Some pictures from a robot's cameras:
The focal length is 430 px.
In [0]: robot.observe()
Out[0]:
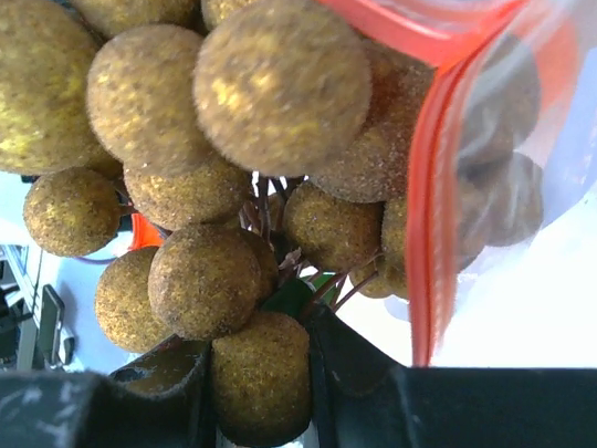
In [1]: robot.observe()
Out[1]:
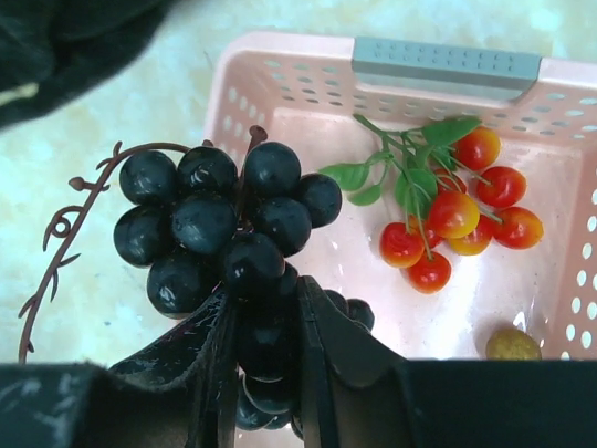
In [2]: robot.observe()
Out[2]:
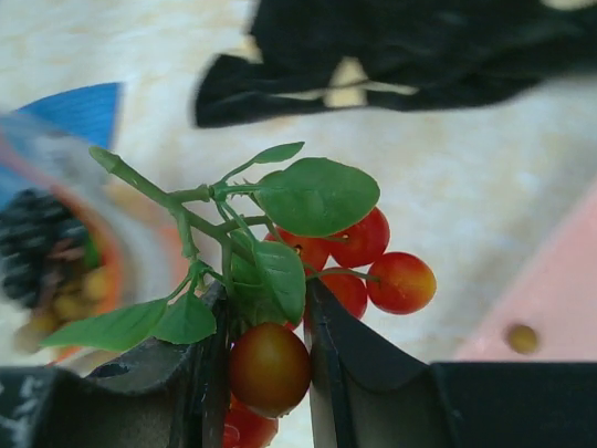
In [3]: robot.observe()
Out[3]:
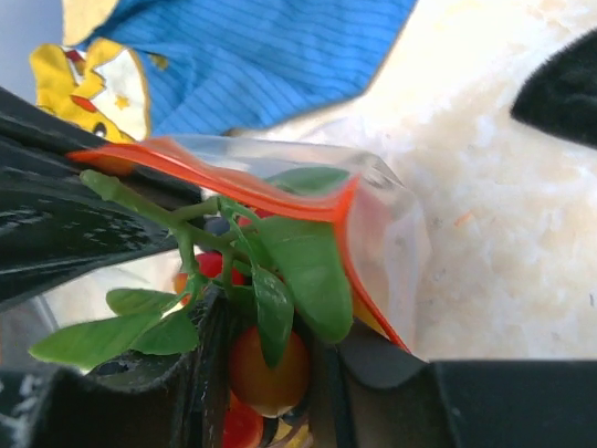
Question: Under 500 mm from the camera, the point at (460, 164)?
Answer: yes

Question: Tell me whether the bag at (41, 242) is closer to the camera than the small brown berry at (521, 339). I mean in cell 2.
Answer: yes

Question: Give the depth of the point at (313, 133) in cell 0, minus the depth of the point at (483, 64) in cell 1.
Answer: -123 mm

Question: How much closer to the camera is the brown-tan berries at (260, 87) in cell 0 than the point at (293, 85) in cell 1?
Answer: 179 mm

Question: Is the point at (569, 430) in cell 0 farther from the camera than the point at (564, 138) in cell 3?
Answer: no

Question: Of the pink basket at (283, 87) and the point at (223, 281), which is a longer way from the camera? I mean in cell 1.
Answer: the pink basket at (283, 87)

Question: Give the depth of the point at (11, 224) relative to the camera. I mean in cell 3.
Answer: 87 mm

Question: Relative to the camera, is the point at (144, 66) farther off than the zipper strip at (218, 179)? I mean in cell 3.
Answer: yes

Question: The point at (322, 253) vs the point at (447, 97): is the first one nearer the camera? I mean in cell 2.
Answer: yes

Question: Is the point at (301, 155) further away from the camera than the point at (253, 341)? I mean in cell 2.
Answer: yes

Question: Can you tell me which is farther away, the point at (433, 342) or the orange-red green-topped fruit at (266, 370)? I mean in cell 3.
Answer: the point at (433, 342)

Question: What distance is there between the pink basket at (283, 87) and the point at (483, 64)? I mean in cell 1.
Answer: 106 mm

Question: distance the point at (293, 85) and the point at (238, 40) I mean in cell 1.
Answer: 45 mm

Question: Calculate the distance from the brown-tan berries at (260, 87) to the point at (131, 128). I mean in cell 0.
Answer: 24 mm

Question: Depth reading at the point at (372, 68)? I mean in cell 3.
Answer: 370 mm

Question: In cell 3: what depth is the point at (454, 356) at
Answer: 296 mm

